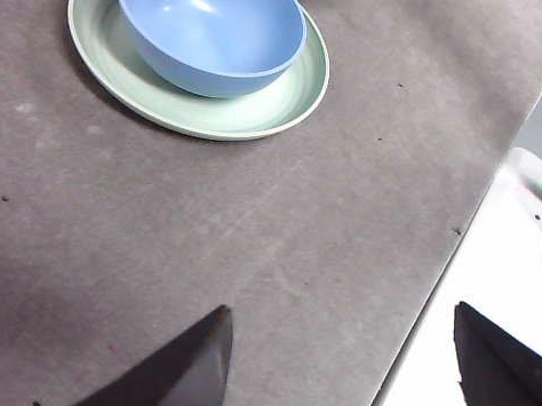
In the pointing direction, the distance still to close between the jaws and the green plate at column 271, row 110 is 0.319 m.
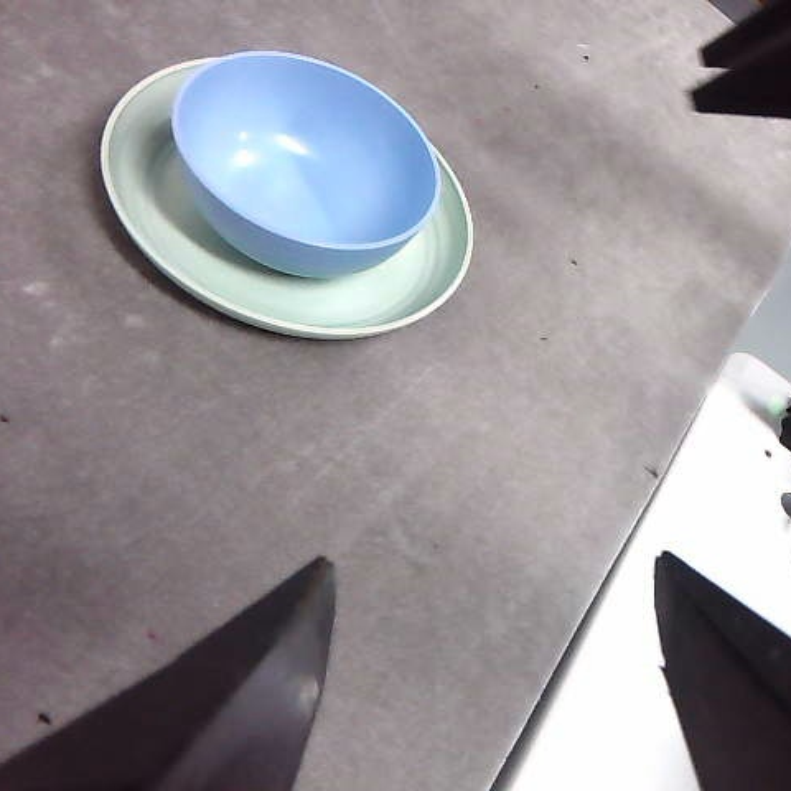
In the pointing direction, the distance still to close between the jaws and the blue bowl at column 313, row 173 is 0.366 m.
